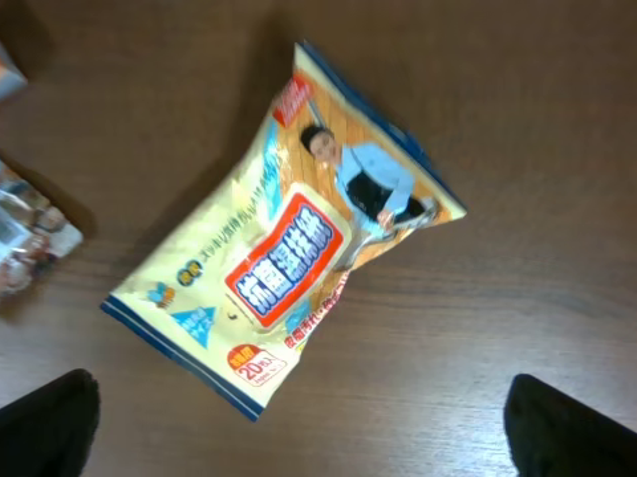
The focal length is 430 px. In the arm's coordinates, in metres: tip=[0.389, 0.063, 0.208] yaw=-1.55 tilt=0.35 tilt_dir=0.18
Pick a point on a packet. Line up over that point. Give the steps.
Packet: pixel (332, 191)
Where the gripper would land: (317, 272)
Error right in the picture ≈ 0.008 m
Error up in the picture ≈ 0.048 m
Picture right, in the arm's axes = (cos(yaw), sin(yaw)) = (cos(-1.55), sin(-1.55)) = (0.021, -1.000)
Picture up, in the arm's axes = (-sin(yaw), cos(yaw)) = (1.000, 0.021)
Move = error right × picture right + error up × picture up = 0.008 × (0.021, -1.000) + 0.048 × (1.000, 0.021) = (0.048, -0.007) m
Target = tip + move = (0.389, 0.063) + (0.048, -0.007) = (0.437, 0.056) m
Distance to move = √(0.048² + (-0.007)²) = 0.049 m
Lined up before the move (within 0.02 m)? 0.049 ≥ 0.02, so no
